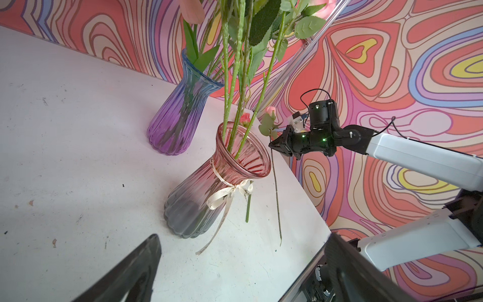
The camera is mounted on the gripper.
Input: Suppose the image is a map with north at the top. Is the purple vase at 173,125 north of the cream ribbon at 224,194?
1. yes
2. no
Output: 1
Input: In standard image coordinates, where y grows downward, which of the cream ribbon at 224,194 or the purple vase at 173,125 has the smaller y value?
1. the purple vase
2. the cream ribbon
Output: 1
Input: Seen from the wrist camera, if the arm fetches the purple vase at 173,125 and brings it back to the gripper's starting point, is the trip back a move to the left?
1. no
2. yes
Output: 1
